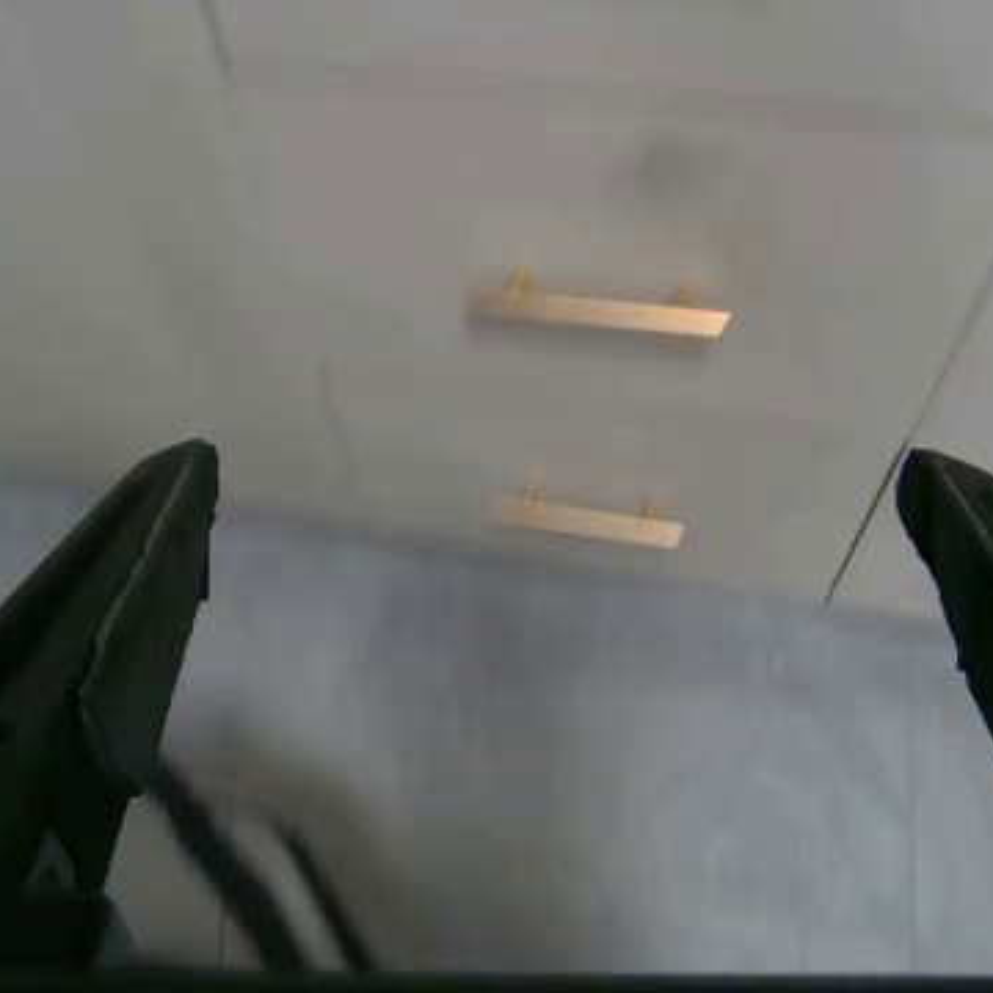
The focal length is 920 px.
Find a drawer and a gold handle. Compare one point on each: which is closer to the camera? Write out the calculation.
Drawer: at (964, 56), depth ≈ 39.7 cm
Gold handle: at (517, 304), depth ≈ 55.4 cm
Comparison: 39.7 < 55.4
Answer: drawer
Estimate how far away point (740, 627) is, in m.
0.857
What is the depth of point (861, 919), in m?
0.720
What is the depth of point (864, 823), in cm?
75.9
